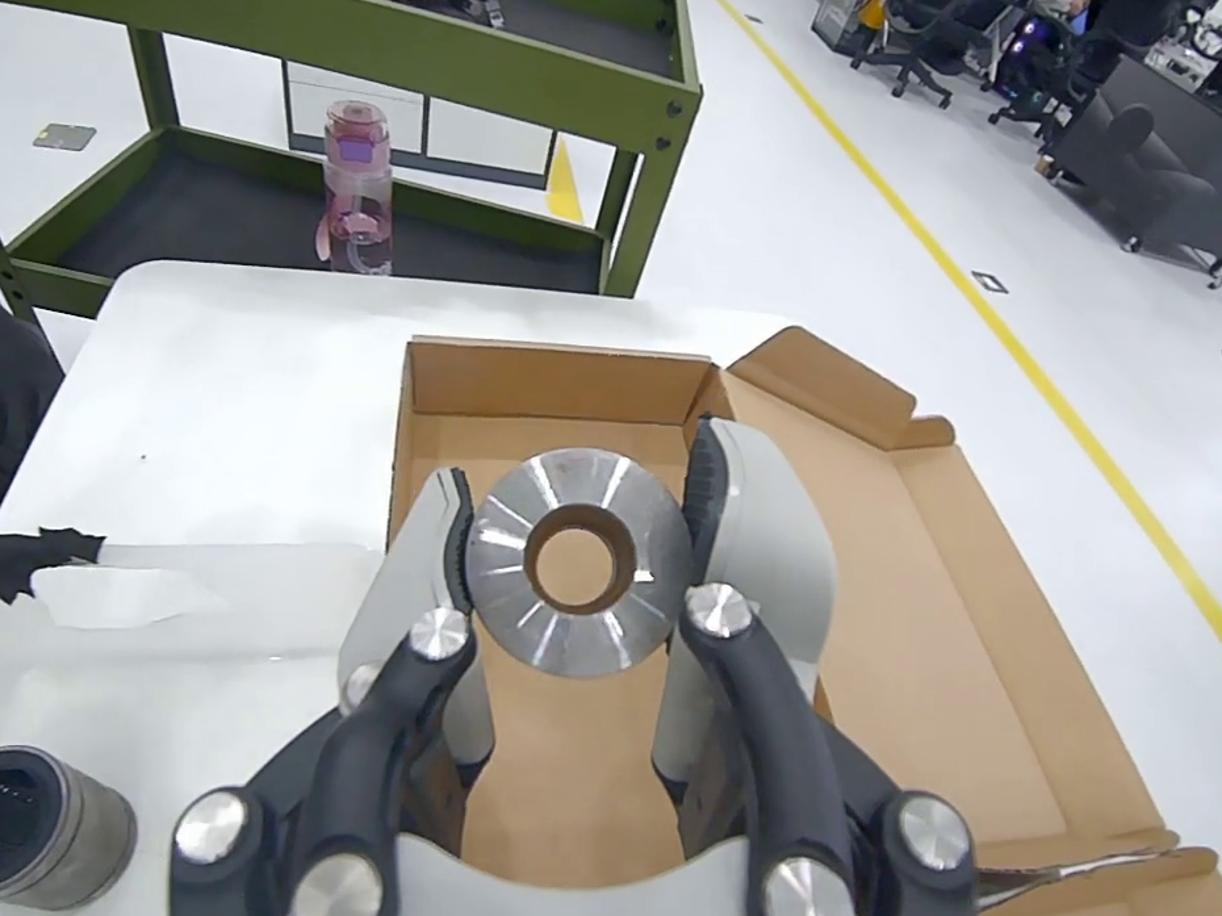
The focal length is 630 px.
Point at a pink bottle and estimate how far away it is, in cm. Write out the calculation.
Position in the image: (356, 187)
Edges: (326, 187), (392, 187)
Apparent size = 392 − 326 = 66 px
Real size ≈ 7.3 cm
Depth = focal length × real size ÷ apparent size = 630 × 7.3 ÷ 66 = 69.7 cm
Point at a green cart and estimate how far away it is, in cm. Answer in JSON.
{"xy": [308, 28], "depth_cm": 45.5}
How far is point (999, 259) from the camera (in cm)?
233.1
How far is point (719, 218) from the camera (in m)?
2.006
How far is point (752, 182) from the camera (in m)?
2.236
